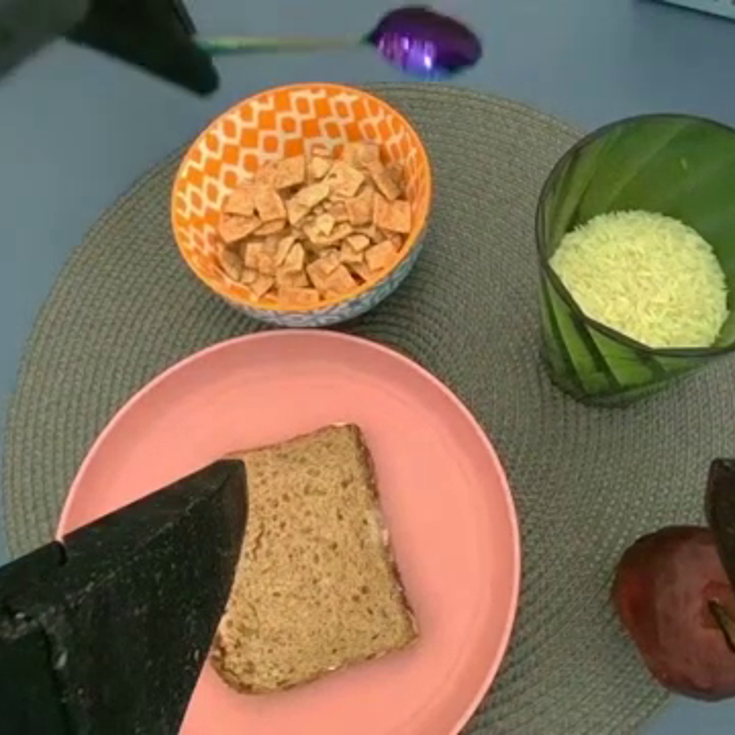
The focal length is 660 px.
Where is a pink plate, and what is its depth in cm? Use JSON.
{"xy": [274, 384], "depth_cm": 31.1}
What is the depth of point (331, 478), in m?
0.29
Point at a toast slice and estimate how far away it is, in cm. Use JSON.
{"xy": [319, 613], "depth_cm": 27.7}
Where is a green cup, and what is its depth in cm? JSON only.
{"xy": [678, 166], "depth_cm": 24.3}
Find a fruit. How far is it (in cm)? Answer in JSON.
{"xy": [682, 615], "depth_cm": 21.7}
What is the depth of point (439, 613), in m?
0.28
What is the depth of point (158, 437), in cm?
30.2
